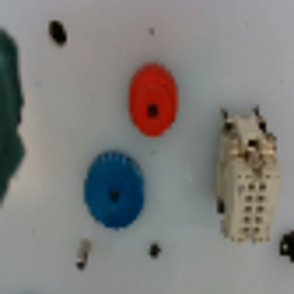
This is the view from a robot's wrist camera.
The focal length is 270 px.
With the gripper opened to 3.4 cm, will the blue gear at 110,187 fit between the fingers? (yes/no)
No
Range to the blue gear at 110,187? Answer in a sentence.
From the viewpoint of this photo, the blue gear at 110,187 is 25.9 cm away.
